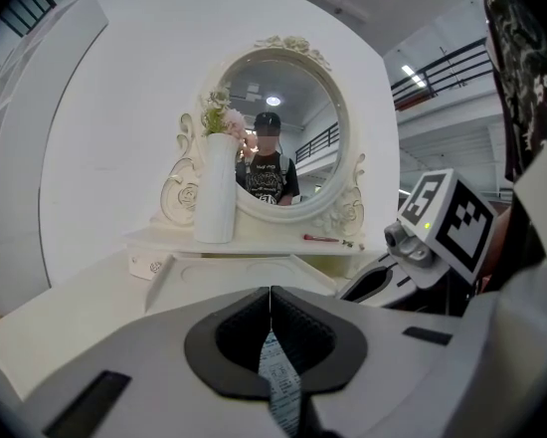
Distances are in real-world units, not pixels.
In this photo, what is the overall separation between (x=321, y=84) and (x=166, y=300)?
76.0 cm

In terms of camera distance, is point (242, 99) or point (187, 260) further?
point (242, 99)

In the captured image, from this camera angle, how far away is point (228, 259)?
269 millimetres

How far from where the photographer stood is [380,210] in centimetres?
57.1

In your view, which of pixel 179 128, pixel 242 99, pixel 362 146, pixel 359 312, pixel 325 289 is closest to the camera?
pixel 359 312

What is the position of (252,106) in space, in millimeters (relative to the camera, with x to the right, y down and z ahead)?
(-71, -383, 432)

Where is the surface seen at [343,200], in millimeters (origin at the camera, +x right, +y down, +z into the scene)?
(241, -63, 487)

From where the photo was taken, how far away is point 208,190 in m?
0.29

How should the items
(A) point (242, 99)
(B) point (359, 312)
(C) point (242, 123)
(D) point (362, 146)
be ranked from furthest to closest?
(D) point (362, 146), (A) point (242, 99), (C) point (242, 123), (B) point (359, 312)

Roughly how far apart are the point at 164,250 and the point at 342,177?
1.749ft

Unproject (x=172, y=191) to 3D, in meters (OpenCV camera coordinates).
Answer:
(-0.264, -0.072, 0.344)

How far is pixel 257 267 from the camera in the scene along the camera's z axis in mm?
259

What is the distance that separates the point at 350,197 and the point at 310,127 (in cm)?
29.1

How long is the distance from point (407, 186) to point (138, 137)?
479.4 cm

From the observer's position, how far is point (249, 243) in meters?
0.35

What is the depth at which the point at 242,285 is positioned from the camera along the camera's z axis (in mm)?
196

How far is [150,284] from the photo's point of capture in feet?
0.44

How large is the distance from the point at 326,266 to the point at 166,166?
53.6cm

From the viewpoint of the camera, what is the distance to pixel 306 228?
466mm

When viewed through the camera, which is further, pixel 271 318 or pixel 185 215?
pixel 185 215

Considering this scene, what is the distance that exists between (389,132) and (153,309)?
97.5cm

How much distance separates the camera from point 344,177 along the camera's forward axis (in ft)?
1.54

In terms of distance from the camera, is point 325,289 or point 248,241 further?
point 248,241
